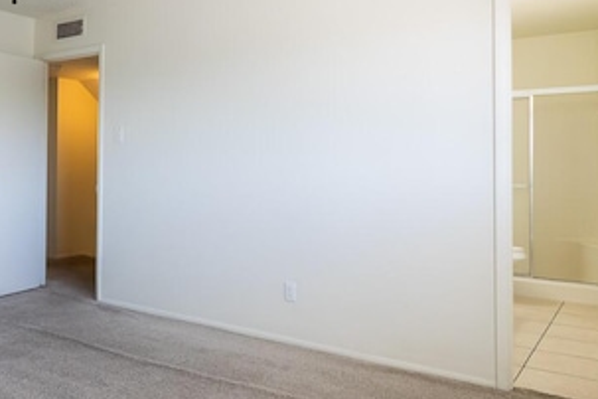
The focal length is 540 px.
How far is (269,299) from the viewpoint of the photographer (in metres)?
3.71

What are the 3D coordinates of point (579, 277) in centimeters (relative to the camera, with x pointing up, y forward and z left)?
(-67, 587, -245)

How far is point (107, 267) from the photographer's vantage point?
4.30 metres

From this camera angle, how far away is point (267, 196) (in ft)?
12.0

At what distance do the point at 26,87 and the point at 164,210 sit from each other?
1.81 metres

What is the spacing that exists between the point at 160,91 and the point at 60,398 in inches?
90.9

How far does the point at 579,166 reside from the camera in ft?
20.4

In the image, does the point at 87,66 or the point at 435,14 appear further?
the point at 87,66

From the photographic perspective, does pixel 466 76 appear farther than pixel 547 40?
No

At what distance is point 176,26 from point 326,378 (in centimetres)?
259

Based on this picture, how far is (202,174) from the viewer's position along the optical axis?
3.87 m

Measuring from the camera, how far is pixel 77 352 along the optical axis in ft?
10.3

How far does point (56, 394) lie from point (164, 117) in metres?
2.13

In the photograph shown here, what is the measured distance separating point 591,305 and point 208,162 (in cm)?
351

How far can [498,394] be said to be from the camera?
312cm

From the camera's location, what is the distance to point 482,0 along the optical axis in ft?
10.1

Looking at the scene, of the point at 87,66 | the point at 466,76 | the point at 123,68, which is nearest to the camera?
the point at 466,76

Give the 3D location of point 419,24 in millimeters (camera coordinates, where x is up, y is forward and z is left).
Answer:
(993, 3207, -637)

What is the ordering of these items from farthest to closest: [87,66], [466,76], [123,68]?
[87,66]
[123,68]
[466,76]

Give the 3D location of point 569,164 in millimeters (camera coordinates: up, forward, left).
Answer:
(395, 6237, -2583)

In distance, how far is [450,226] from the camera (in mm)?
3231

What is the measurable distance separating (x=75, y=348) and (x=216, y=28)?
92.1 inches
